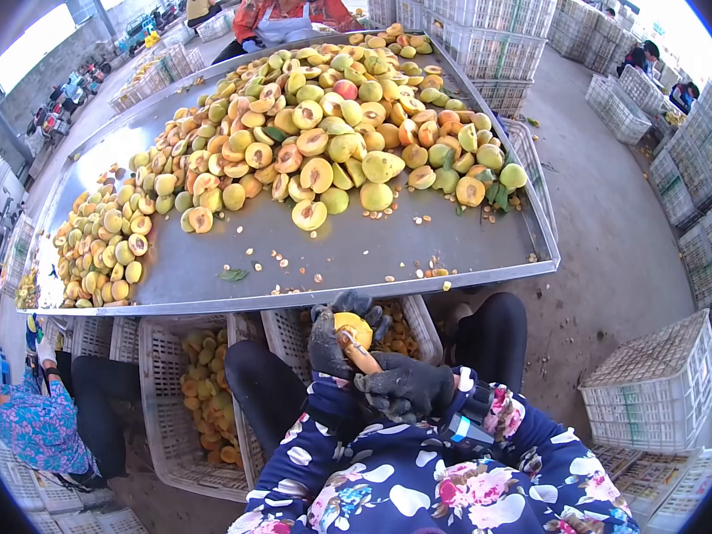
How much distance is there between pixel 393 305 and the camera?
0.794 meters

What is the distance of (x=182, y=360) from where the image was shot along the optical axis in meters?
0.761

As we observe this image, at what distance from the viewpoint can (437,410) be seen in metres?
0.298

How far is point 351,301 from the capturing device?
35.9cm

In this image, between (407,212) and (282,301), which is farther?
(407,212)

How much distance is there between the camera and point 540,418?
0.257 metres

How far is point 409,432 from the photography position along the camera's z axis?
368 mm

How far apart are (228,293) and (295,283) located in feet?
0.473

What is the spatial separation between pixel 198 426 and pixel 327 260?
2.501ft

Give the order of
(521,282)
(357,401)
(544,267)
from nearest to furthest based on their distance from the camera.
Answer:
1. (357,401)
2. (544,267)
3. (521,282)

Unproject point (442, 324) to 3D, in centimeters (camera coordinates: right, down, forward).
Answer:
(27.4, 18.3, 82.3)

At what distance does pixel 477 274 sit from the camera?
1.407 ft

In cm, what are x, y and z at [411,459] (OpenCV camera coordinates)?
(6.7, 23.9, 27.3)

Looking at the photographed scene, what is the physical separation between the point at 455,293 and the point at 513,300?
1.508 feet

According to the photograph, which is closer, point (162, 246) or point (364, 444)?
point (364, 444)

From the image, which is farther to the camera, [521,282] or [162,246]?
[521,282]

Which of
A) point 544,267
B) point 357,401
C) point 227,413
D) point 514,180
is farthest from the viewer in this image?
point 227,413

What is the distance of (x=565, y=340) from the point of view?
0.758 m

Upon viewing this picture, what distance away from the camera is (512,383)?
0.371 metres

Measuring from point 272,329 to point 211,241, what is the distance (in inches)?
9.76

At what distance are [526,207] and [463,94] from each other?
1.448ft

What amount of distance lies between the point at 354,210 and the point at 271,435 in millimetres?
450

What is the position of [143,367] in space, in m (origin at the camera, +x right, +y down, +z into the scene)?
(-0.612, 0.293, 0.573)
